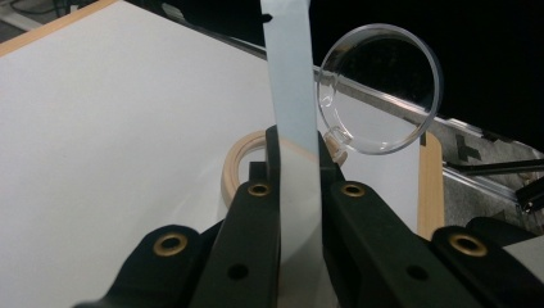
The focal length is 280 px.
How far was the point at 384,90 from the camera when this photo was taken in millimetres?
184

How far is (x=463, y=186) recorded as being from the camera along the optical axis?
4.219 feet

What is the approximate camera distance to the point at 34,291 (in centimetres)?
19.6

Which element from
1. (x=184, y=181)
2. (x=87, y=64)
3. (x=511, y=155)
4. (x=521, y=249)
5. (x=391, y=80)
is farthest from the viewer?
(x=511, y=155)

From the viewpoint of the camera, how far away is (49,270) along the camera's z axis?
0.206m

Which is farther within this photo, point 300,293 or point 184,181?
point 184,181

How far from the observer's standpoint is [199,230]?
0.248 m

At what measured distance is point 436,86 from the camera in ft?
0.481

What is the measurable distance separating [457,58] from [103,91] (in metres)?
1.137

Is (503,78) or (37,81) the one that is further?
(503,78)

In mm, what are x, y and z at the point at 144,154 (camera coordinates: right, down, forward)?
(-129, 0, 281)

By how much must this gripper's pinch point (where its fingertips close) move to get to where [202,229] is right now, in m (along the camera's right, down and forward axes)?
(-0.067, 0.071, 0.141)

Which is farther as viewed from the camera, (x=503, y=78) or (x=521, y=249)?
(x=503, y=78)

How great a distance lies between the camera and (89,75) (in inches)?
13.04

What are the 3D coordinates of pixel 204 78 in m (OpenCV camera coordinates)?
(-0.089, -0.101, 0.370)

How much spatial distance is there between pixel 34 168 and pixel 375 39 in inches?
11.86

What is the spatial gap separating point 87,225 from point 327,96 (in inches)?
8.63

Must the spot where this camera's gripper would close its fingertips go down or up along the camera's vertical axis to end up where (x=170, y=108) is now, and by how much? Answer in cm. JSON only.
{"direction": "up", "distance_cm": 4.9}

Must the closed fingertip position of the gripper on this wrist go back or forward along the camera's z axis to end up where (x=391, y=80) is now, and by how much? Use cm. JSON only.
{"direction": "forward", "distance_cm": 7.1}

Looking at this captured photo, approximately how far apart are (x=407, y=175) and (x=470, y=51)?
0.906 metres

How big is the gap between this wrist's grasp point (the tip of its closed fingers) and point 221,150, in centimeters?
20.6

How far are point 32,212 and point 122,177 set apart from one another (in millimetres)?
70

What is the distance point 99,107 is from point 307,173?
309 mm

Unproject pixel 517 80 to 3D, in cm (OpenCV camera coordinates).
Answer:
(88.1, -26.7, 99.1)

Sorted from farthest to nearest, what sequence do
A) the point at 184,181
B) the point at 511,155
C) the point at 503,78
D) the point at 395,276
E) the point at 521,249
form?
the point at 511,155
the point at 503,78
the point at 184,181
the point at 521,249
the point at 395,276

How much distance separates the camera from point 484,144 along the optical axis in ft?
5.002

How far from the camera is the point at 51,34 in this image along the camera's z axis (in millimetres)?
361
